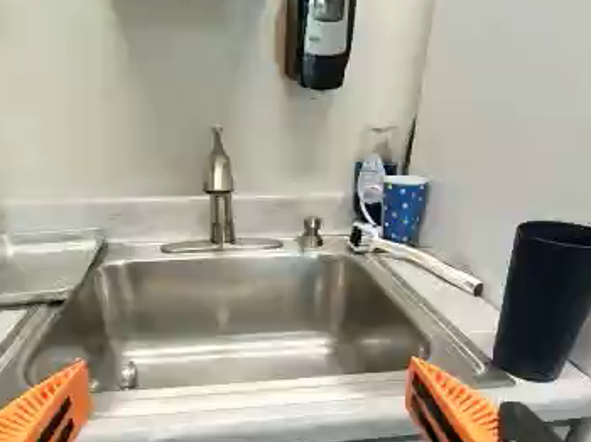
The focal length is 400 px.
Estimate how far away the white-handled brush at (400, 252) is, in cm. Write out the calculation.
Real size ≈ 26.4 cm
Opposite edges: (350, 234), (482, 282)
Size in the image = √((482 - 350)² + (282 - 234)²) = 140 px
Depth = focal length × real size / size in the image = 400 × 26.4 / 140 = 75.4 cm
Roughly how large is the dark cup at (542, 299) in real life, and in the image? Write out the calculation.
Real size ≈ 18.0 cm
Opposite edges: (512, 374), (572, 225)
Size in the image = √((572 - 512)² + (374 - 225)²) = 161 px
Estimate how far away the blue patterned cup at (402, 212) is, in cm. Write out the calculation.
Real size ≈ 13.0 cm
Opposite edges: (400, 241), (406, 175)
Size in the image = √((406 - 400)² + (241 - 175)²) = 66 px
Depth = focal length × real size / size in the image = 400 × 13.0 / 66 = 78.8 cm
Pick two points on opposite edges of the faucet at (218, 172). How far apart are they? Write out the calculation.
Real size ≈ 24.3 cm
Opposite edges: (216, 127), (222, 250)
Size in the image = √((222 - 216)² + (250 - 127)²) = 123 px
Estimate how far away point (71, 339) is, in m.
0.644
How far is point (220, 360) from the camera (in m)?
0.848
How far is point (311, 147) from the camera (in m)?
0.912
